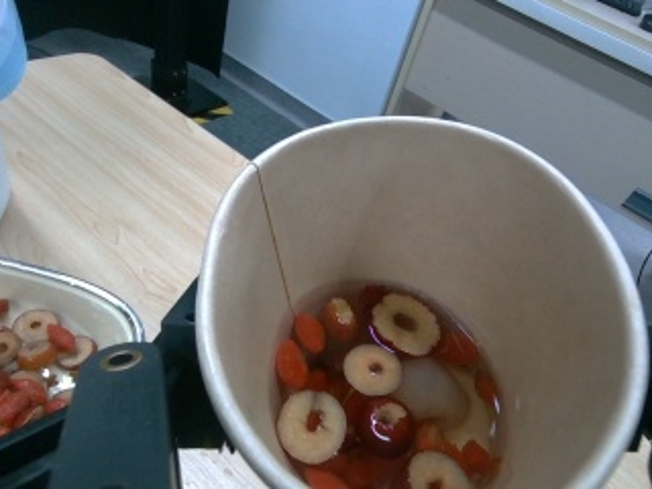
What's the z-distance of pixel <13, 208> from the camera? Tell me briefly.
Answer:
Approximately 400 millimetres.
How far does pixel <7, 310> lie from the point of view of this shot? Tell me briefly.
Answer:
Around 216 millimetres.
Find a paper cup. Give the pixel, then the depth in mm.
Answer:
<430, 235>, 122 millimetres
